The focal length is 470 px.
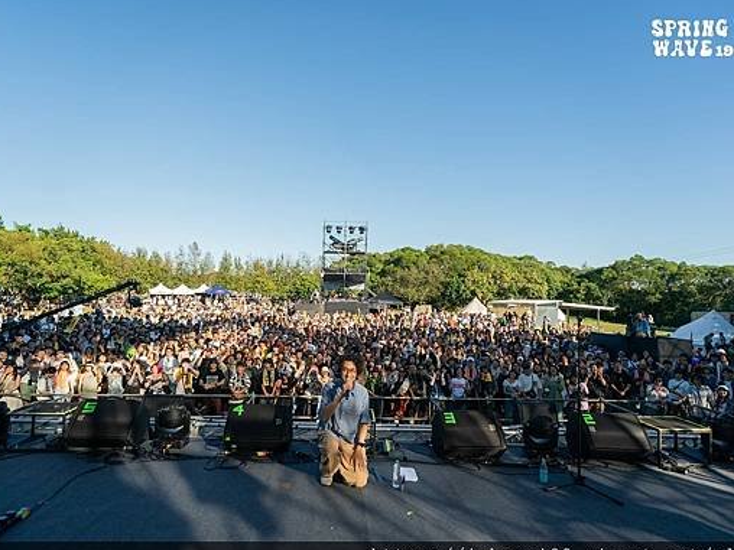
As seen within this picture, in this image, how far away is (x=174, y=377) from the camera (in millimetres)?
10247

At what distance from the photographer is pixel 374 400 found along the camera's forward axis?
9.90 metres

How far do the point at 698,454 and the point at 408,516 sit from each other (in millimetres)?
5018

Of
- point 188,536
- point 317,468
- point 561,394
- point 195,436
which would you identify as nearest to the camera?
point 188,536

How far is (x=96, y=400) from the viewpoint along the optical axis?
6.34 m

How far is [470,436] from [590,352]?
37.1 feet

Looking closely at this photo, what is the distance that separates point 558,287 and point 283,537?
83.4 metres

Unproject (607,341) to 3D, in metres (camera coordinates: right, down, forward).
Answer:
(9.63, 2.69, 19.21)

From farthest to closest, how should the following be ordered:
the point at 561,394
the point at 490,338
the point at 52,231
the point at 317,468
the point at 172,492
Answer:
the point at 52,231
the point at 490,338
the point at 561,394
the point at 317,468
the point at 172,492

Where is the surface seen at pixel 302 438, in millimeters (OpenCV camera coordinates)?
(-1014, 2568, 7294)

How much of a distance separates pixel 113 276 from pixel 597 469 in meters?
59.2

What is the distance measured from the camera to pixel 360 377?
5782mm

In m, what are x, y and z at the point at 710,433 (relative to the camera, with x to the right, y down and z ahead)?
(4.70, 2.19, 6.62)

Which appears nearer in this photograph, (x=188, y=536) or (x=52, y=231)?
(x=188, y=536)

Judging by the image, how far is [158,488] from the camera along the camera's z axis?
5134 millimetres

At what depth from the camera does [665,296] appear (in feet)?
197

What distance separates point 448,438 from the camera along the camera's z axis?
627cm

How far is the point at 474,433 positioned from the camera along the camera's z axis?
626 centimetres

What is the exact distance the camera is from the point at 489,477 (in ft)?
19.2

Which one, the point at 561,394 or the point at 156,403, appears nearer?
the point at 156,403

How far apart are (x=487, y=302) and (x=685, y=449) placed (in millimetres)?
54063

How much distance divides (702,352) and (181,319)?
84.1 ft

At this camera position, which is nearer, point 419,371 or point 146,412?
point 146,412
